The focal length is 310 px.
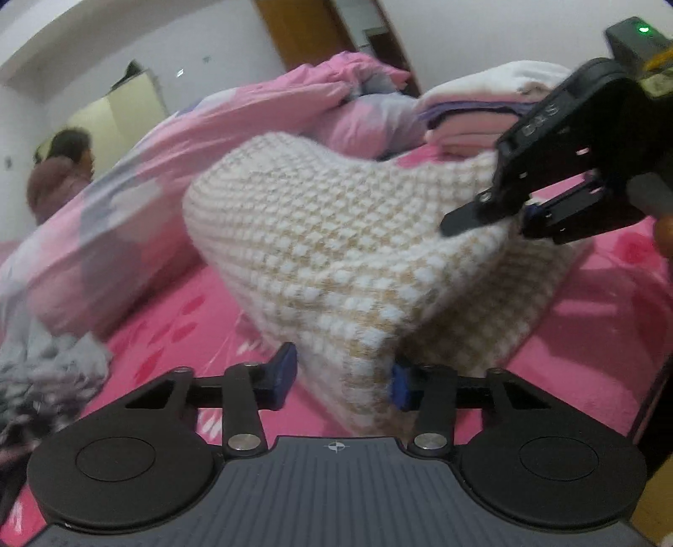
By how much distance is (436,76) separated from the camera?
1673 millimetres

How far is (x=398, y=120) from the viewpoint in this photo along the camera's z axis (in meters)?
0.79

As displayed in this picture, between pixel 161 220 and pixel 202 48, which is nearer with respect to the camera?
pixel 161 220

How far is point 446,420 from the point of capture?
69 mm

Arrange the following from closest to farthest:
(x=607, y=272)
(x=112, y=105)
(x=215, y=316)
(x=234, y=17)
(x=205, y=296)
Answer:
(x=607, y=272) < (x=215, y=316) < (x=205, y=296) < (x=112, y=105) < (x=234, y=17)

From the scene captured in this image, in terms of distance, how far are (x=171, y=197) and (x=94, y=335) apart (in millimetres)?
330

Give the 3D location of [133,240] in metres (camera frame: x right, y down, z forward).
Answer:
(-0.392, -0.069, 0.510)

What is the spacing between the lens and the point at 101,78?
1.71 meters

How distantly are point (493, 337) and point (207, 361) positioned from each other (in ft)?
0.91

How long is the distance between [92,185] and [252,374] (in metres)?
0.65

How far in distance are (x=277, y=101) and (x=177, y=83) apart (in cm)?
222.4

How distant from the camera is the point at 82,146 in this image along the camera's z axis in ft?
2.69

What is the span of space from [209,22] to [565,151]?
10.026 ft

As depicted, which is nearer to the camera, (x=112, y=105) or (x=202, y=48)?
(x=112, y=105)

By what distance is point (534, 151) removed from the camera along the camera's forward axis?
10.5cm

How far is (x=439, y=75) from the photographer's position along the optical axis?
165.5 centimetres

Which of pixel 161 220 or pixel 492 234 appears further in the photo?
pixel 161 220

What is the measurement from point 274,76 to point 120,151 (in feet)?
4.64

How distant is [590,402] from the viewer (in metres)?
0.11

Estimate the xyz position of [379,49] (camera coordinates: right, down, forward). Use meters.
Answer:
(0.381, -2.099, 2.335)

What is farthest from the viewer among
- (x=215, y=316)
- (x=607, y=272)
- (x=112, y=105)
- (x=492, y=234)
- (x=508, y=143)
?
(x=112, y=105)

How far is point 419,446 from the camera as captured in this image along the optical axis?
0.06 meters

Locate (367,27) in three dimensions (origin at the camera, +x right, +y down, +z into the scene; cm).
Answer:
(28.9, -241.0, 232.8)
